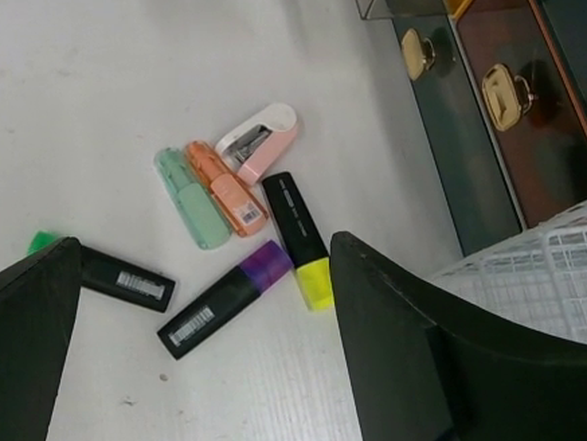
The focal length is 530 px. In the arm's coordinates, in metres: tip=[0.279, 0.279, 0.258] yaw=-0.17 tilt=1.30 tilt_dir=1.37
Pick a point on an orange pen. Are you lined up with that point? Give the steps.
Orange pen: pixel (243, 211)
Going straight down, the gripper lands at: (183, 345)
Error right in the picture: about 0.042 m
Error up in the picture: about 0.093 m
Picture right, in the arm's axes = (cos(yaw), sin(yaw)) = (cos(-0.17), sin(-0.17)) = (0.986, -0.169)
Picture up, in the arm's axes = (-sin(yaw), cos(yaw)) = (0.169, 0.986)
Move = error right * picture right + error up * picture up = 0.042 * (0.986, -0.169) + 0.093 * (0.169, 0.986) = (0.057, 0.085) m
Goal = tip + move = (0.279, 0.279) + (0.057, 0.085) = (0.336, 0.364) m
Length of the move = sqrt(0.057^2 + 0.085^2) = 0.102 m
Lined up (within 0.02 m)? 0.102 >= 0.02, so no
